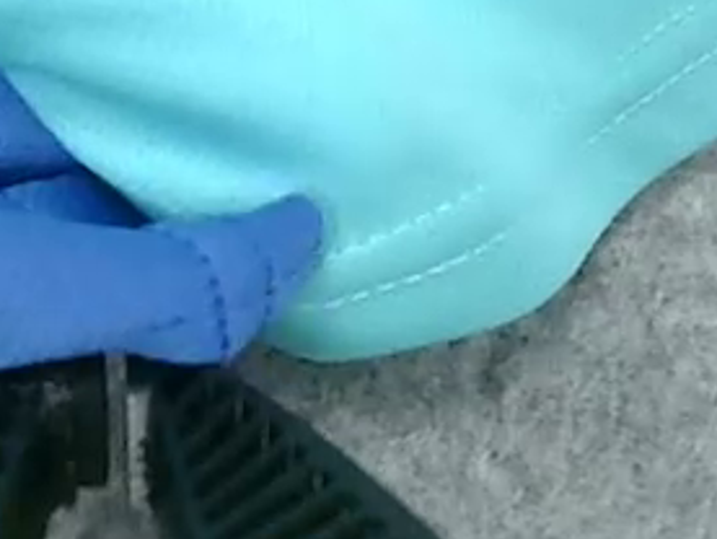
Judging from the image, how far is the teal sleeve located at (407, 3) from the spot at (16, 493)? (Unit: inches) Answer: Estimated: 2.6 inches.
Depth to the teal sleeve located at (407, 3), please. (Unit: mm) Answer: It's roughly 131 millimeters from the lens.
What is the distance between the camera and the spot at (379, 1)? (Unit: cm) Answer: 12.8 centimeters from the camera.
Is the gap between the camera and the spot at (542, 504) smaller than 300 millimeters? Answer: yep
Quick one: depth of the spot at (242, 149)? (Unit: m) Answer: Depth: 0.125 meters.
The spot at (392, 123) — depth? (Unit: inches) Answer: It's about 5.0 inches away.
